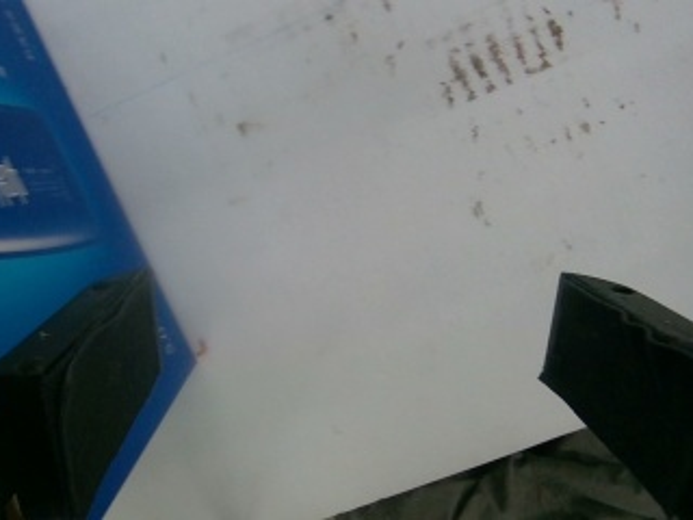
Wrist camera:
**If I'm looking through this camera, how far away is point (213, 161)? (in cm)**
roughly 26.5 centimeters

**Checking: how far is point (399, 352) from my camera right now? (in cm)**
roughly 29.9 centimeters

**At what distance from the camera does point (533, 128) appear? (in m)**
roughly 0.279 meters

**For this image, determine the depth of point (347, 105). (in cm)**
roughly 26.6 centimeters

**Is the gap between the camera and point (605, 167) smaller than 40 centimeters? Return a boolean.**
true

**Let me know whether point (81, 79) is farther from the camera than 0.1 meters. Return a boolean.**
true

